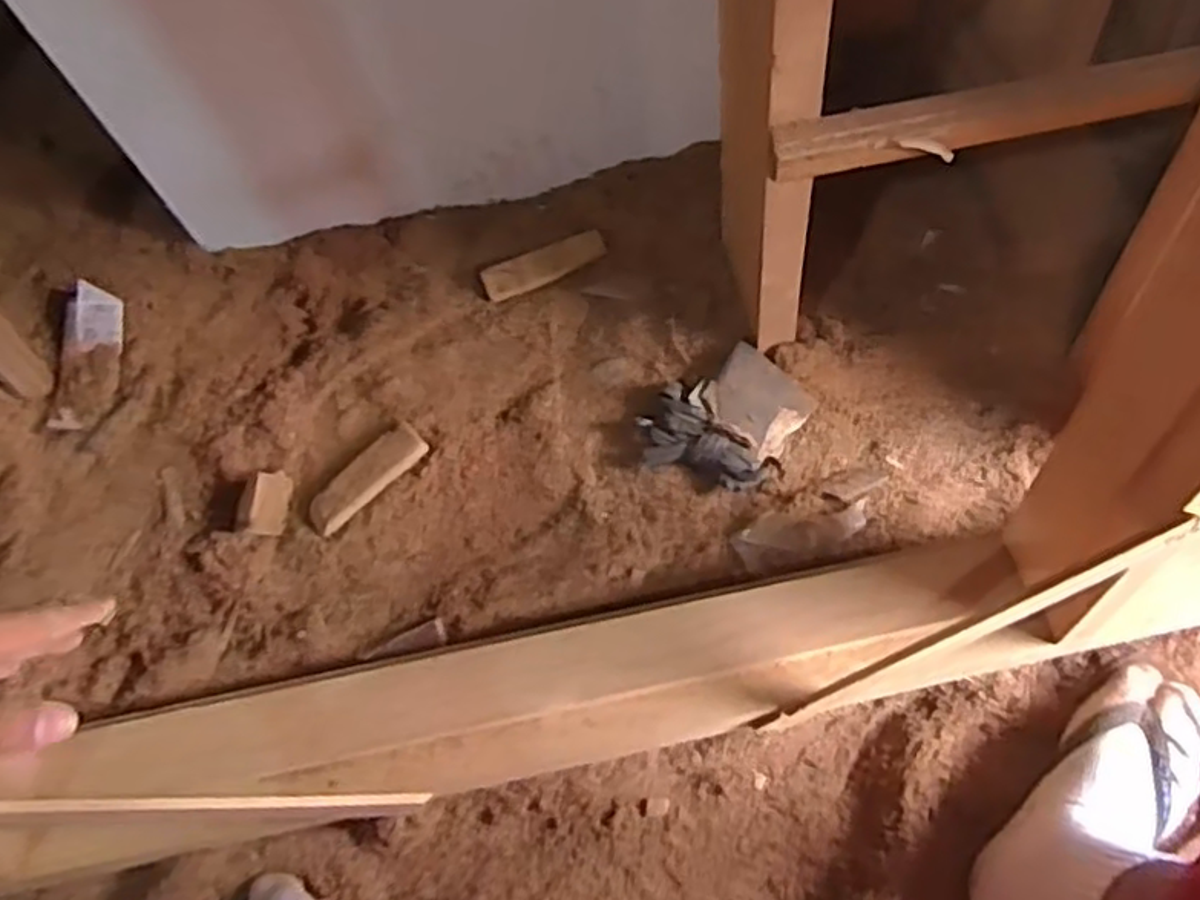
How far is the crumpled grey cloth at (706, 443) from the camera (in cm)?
83.0
